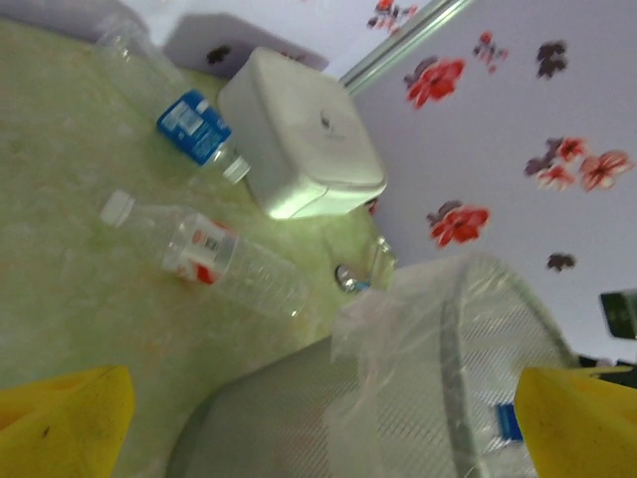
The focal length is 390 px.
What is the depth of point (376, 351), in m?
0.196
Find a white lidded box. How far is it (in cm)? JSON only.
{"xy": [299, 134], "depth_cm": 52.9}
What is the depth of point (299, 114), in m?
0.554
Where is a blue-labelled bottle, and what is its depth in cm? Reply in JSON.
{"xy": [194, 124], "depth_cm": 44.5}
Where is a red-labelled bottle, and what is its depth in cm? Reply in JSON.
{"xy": [214, 259], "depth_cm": 38.0}
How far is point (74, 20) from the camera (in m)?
0.442
